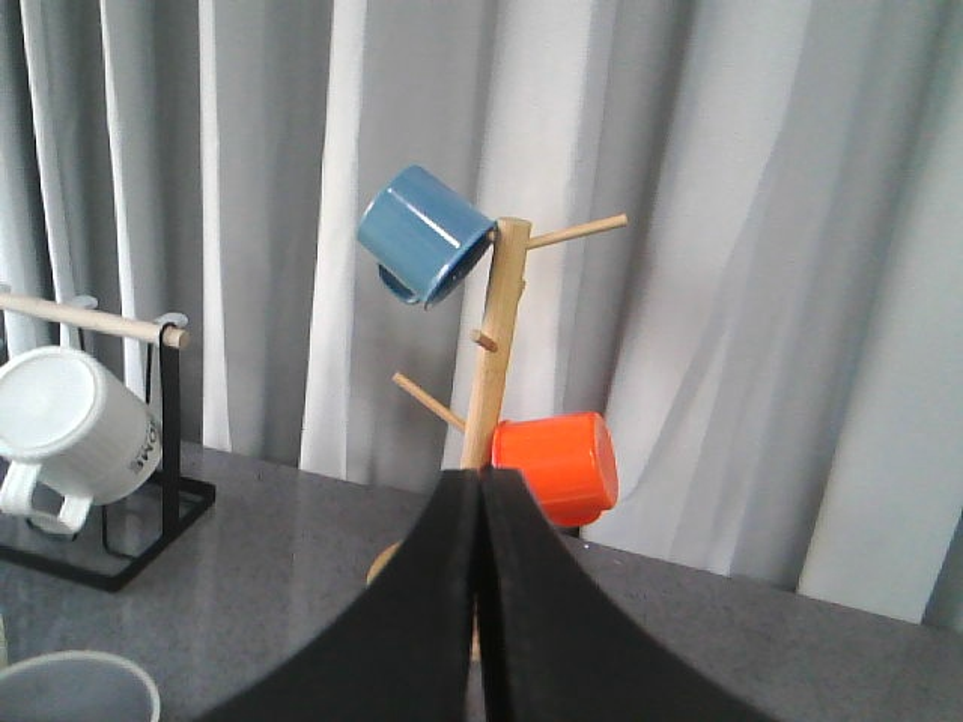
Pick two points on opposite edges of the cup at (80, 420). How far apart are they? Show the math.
True size ~ 12.1 cm
Edge pixels: (80, 351), (80, 527)
Size in the image = 527 - 351 = 176 px
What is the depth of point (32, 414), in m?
0.460
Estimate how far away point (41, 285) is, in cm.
69.9
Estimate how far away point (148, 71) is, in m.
0.639
